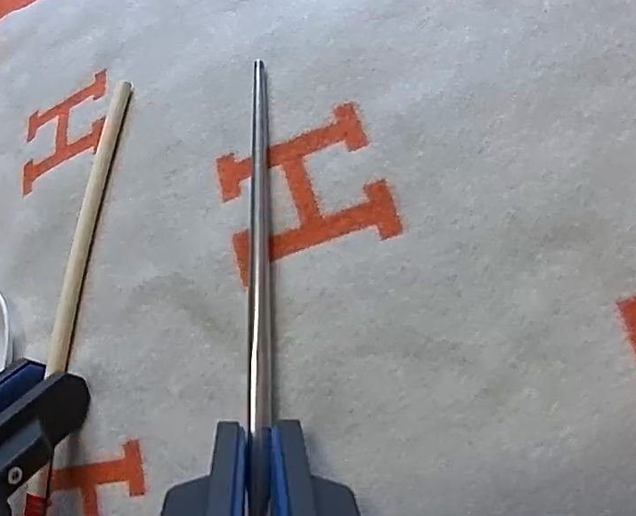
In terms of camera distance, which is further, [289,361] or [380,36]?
[380,36]

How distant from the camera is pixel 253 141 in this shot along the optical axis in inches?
6.21

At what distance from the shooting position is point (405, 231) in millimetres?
134

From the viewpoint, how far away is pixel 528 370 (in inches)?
4.42

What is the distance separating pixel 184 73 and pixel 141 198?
0.05m

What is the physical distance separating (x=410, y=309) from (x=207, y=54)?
4.60 inches

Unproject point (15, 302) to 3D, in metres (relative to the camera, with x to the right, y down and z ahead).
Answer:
(-0.109, 0.015, 0.176)

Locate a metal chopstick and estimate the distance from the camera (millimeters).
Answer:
(259, 235), 144 millimeters

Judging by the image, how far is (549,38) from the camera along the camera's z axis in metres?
0.14

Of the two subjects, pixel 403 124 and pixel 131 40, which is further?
pixel 131 40

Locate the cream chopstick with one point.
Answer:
(84, 234)

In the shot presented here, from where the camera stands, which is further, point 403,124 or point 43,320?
point 43,320

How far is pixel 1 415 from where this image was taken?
12.5 centimetres

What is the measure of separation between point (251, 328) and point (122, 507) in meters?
0.06

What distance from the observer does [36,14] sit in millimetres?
243

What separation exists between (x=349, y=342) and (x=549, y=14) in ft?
0.37

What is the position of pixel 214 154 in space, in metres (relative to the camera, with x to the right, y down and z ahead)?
(-0.031, -0.032, 0.164)

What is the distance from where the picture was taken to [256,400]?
127mm

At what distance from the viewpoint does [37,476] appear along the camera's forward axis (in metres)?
0.14
